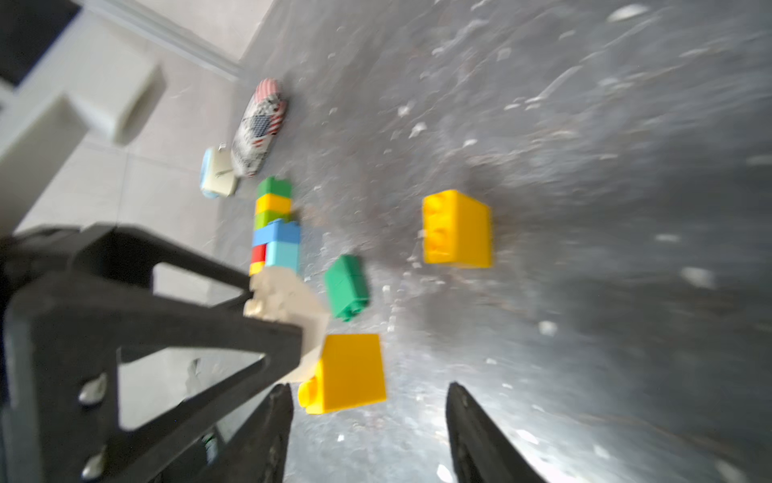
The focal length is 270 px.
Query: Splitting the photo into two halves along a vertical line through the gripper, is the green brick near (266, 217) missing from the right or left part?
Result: right
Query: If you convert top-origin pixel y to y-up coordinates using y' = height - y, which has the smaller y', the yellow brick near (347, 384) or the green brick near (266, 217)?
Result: the yellow brick
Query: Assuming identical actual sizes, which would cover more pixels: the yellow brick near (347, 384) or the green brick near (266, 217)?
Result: the yellow brick
